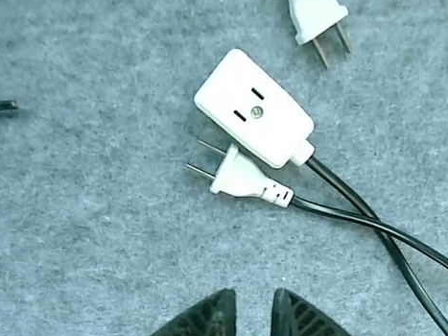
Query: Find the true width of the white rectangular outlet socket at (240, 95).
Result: Maybe 1.2 inches.
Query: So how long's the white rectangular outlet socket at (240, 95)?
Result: I'd put the white rectangular outlet socket at (240, 95) at 1.9 inches.
